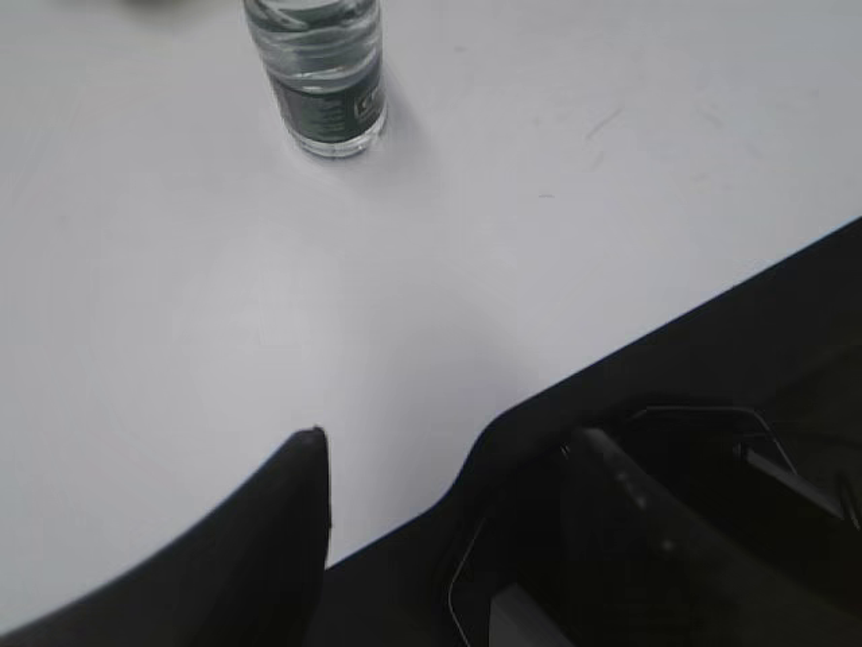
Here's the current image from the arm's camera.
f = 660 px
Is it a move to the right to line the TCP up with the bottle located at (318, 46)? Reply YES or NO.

NO

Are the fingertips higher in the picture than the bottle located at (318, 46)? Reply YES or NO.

NO

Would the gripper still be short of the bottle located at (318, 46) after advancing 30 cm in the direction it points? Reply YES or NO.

NO

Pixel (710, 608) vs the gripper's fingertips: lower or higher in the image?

lower

